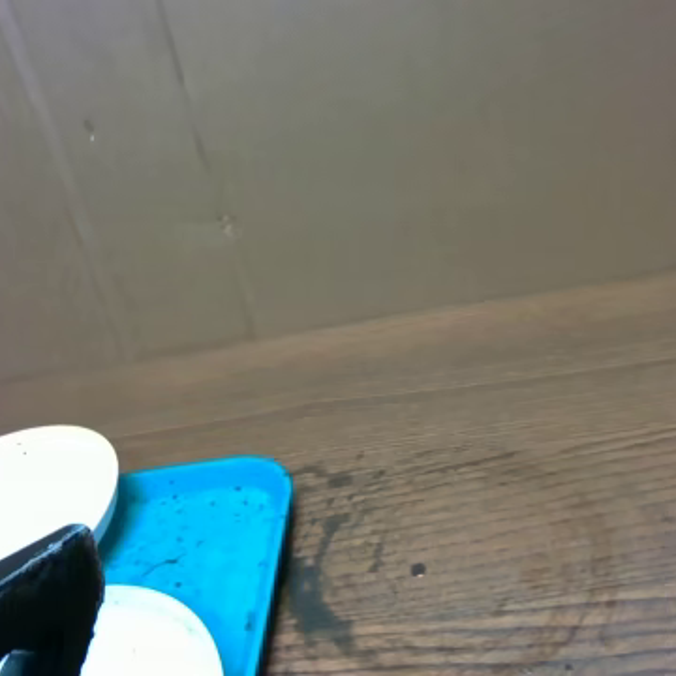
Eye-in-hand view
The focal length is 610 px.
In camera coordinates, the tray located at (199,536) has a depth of 37.6 cm.
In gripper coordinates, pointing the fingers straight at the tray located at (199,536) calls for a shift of 11.8 cm left and 19.8 cm down.
